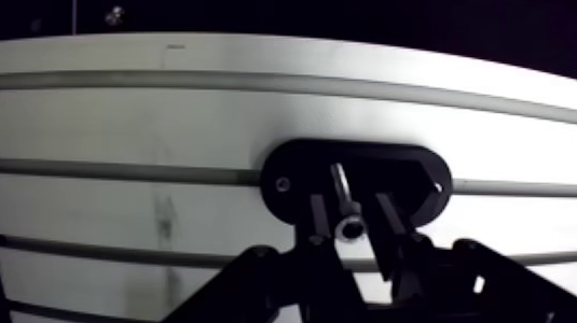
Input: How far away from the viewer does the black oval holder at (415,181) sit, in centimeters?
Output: 21.2 cm.
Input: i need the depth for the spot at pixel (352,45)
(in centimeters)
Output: 20.3 cm.
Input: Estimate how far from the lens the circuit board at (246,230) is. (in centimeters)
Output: No circuit board in view.
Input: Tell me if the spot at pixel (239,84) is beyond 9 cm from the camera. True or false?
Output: True.
